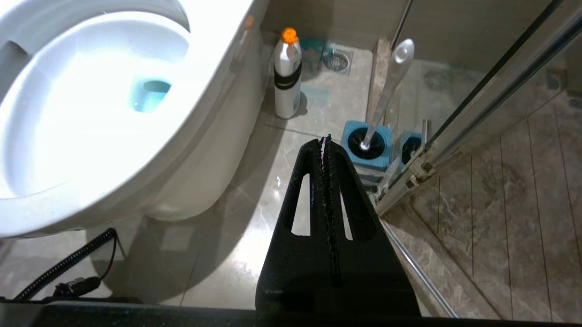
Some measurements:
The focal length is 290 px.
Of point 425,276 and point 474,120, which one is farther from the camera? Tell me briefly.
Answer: Looking at point 474,120 and point 425,276, the one further back is point 425,276.
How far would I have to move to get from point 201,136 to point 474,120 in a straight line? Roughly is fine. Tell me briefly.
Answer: Point 201,136 and point 474,120 are 357 millimeters apart.
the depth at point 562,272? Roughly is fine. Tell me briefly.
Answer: The distance between the lens and point 562,272 is 639 millimeters.
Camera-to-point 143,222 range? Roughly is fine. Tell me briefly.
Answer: The depth of point 143,222 is 706 millimeters.
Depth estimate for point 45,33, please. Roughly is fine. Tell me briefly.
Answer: Relative to the camera, point 45,33 sits at a depth of 482 millimeters.
